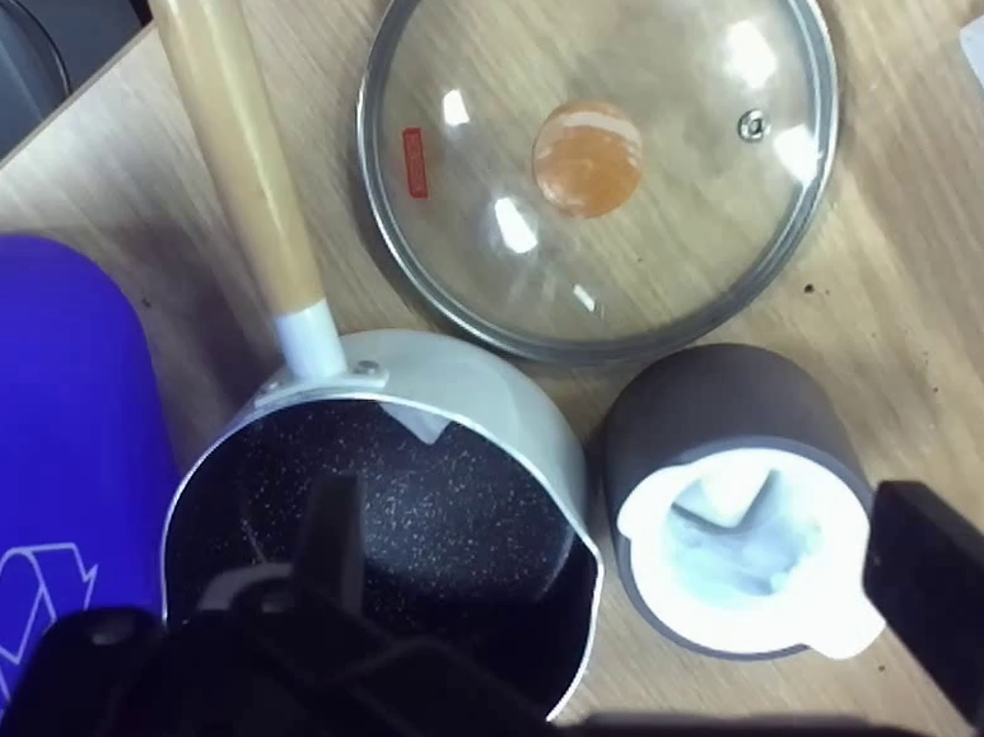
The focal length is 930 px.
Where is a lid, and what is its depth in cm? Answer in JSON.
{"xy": [596, 111], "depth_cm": 29.5}
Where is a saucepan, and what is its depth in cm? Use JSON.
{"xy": [455, 595], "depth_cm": 43.4}
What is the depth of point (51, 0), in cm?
93.0
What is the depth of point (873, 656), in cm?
42.1
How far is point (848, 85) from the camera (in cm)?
33.7
